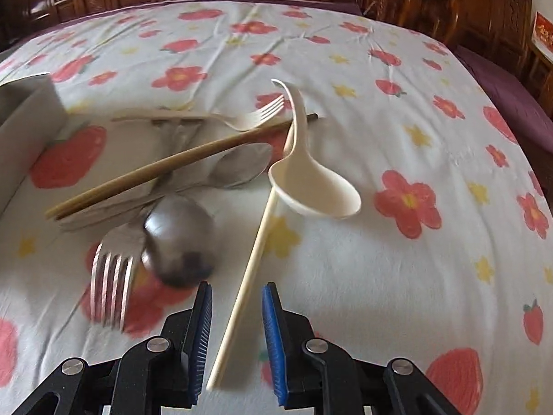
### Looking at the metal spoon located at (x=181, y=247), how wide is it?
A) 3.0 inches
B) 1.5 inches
B)

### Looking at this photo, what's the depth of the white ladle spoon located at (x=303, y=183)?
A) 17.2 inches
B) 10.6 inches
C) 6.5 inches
C)

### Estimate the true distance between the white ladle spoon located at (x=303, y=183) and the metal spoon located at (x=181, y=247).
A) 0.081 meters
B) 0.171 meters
A)

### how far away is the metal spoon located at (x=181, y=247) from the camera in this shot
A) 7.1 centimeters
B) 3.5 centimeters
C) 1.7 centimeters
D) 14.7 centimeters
D)

